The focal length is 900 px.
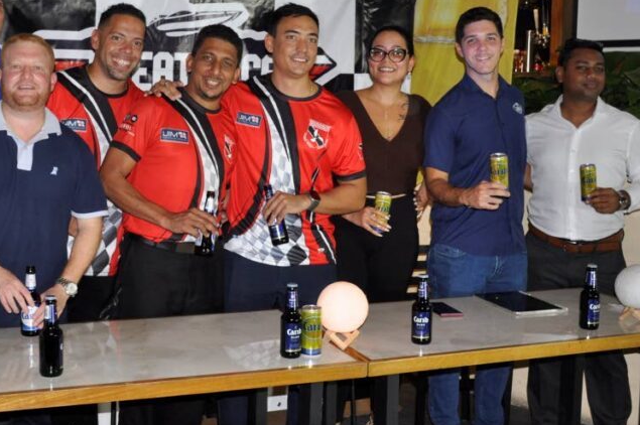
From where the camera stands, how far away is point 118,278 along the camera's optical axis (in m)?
3.33

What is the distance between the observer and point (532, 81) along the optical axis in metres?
4.83

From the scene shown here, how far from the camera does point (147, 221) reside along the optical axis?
3.02m

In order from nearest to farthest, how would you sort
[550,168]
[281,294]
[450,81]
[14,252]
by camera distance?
[14,252] → [281,294] → [550,168] → [450,81]

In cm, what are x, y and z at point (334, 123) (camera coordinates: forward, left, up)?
(330, -5, 33)

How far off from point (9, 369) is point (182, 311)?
0.88 metres

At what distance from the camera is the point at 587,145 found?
12.2 feet

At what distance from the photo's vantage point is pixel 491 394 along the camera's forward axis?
3.72 metres

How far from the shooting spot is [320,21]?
4053mm

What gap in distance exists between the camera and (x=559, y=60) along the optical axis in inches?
152

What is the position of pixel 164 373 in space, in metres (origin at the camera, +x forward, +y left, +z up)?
(2.36, 0.41, -0.42)

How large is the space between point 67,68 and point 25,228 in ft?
3.12

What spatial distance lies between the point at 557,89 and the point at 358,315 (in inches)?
99.2

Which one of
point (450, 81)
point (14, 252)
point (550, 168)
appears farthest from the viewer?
point (450, 81)

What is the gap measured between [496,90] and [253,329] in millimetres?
1452

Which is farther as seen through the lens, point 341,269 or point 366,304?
point 341,269

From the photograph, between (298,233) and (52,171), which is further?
(298,233)

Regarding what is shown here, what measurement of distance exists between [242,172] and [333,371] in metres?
0.98

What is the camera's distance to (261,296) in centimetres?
316

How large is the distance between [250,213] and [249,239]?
95 mm

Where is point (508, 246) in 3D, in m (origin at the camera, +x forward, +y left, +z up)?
(3.54, -0.72, -0.13)

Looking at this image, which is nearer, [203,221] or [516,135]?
[203,221]

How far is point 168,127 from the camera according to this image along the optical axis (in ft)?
10.2
